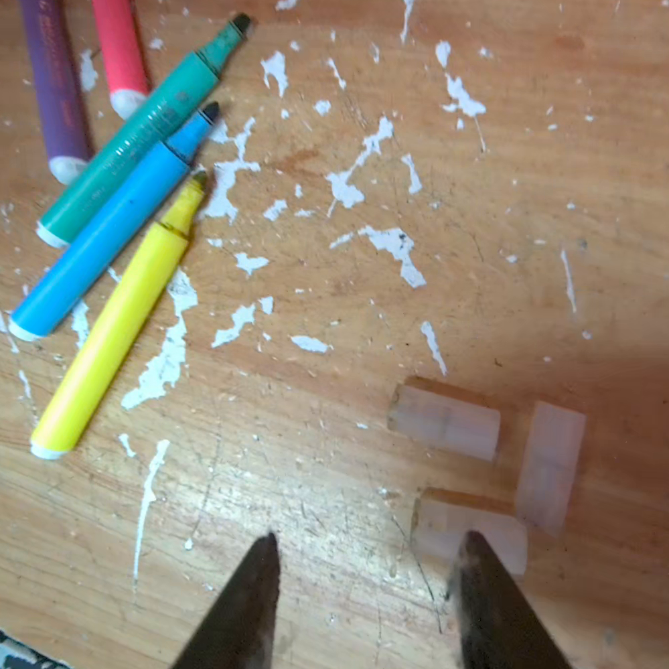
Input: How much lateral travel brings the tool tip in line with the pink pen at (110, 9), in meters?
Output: 0.113 m left
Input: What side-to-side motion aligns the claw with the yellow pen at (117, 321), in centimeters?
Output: 9.8 cm left
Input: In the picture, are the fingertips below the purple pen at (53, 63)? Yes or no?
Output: yes
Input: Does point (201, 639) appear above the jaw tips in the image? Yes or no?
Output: no
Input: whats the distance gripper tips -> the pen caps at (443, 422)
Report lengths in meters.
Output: 0.060 m
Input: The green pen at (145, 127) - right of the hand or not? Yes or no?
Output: no
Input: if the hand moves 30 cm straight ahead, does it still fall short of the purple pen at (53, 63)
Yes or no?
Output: no
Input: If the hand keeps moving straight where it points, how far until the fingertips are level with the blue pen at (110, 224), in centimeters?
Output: 11.9 cm
